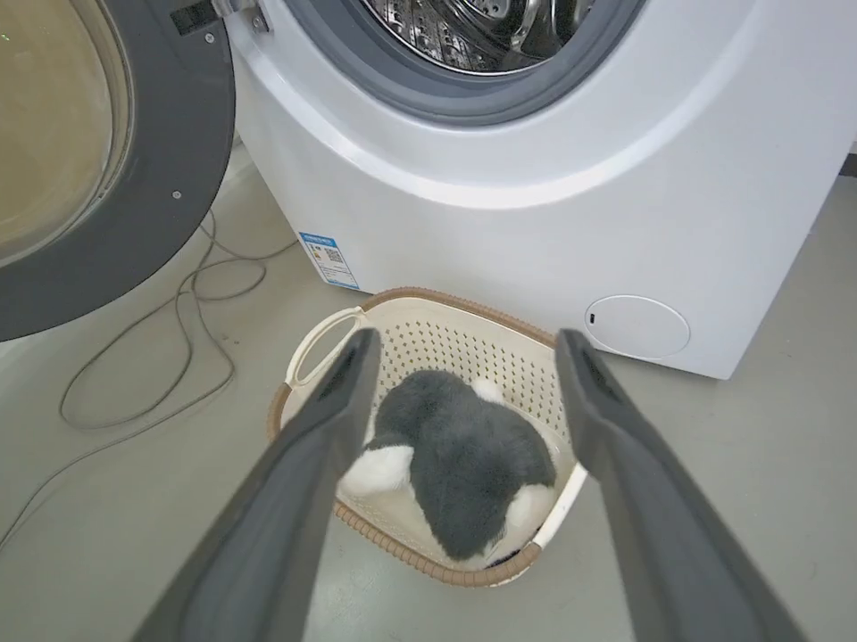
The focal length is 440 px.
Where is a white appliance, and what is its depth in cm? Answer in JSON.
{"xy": [606, 212], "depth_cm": 39.9}
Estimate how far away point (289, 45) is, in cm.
43.2
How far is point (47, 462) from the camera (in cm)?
62.6
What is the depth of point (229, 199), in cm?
107.0
